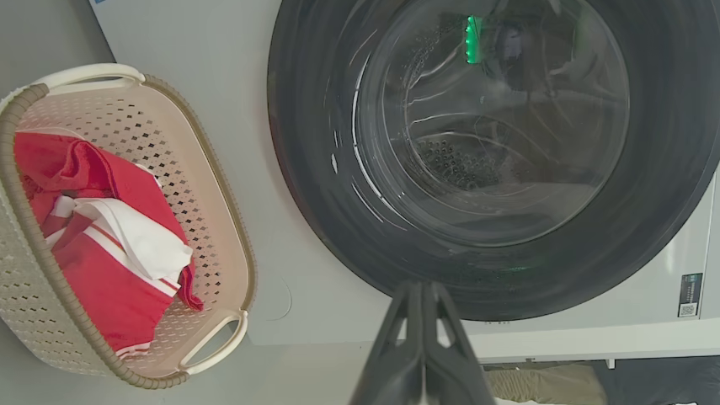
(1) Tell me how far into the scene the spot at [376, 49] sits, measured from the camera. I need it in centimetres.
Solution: about 41.8 centimeters
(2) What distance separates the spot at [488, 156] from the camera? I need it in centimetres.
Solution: about 44.2 centimeters
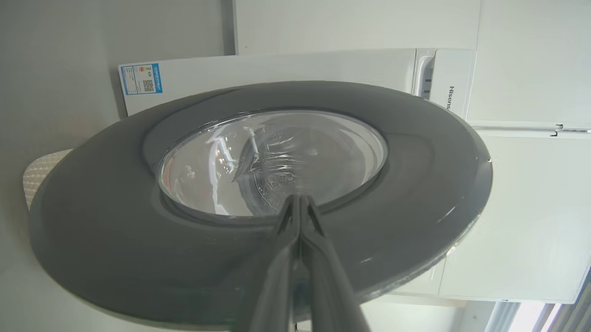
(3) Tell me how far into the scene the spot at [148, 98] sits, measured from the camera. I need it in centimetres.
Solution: about 47.0 centimeters
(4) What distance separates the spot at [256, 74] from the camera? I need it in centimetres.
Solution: about 43.3 centimeters
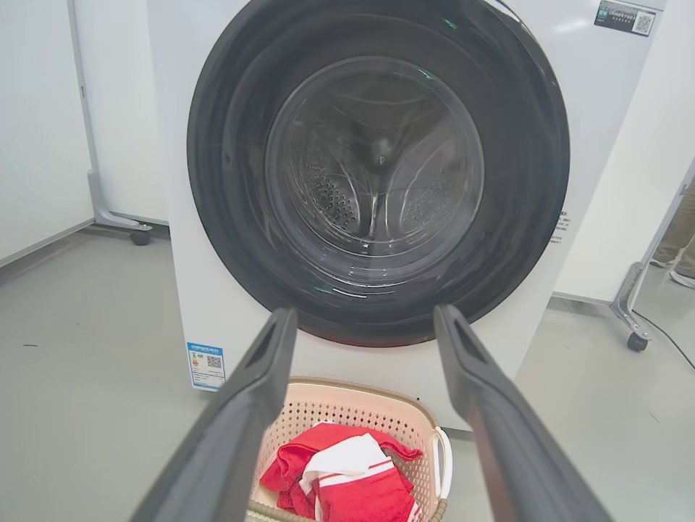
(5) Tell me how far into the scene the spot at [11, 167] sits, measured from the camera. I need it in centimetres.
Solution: about 86.0 centimeters
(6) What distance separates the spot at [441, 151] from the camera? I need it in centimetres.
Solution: about 41.4 centimeters
